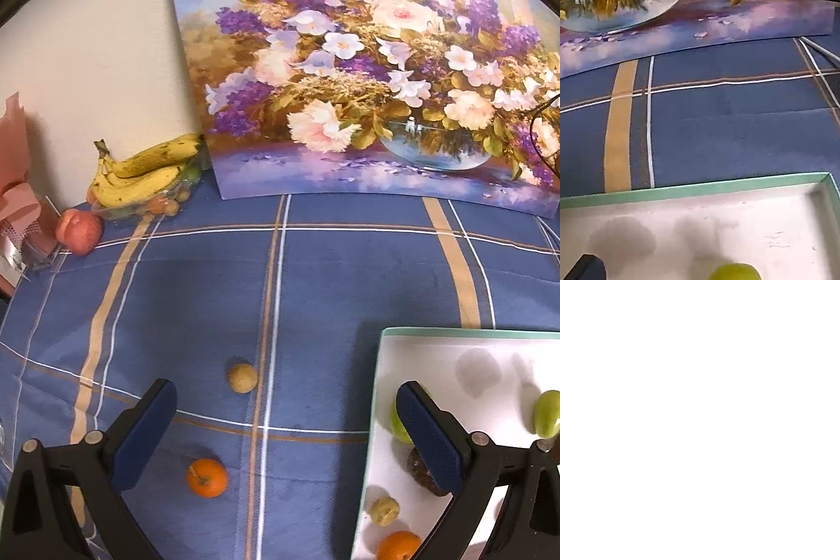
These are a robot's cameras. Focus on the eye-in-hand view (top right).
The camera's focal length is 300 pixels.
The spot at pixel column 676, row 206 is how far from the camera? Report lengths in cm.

24.6 centimetres

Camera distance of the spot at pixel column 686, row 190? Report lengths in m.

0.234 metres

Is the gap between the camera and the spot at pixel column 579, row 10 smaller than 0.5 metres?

Yes

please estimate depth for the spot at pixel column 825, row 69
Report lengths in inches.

13.5 inches

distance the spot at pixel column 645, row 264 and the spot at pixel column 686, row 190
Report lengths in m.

0.067 metres

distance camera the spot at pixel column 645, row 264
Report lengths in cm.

22.3 centimetres

